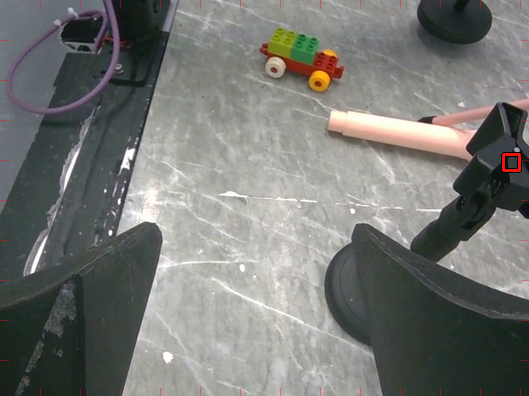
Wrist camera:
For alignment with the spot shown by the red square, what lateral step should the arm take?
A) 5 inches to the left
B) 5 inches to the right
B

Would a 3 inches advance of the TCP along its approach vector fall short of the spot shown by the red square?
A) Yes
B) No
B

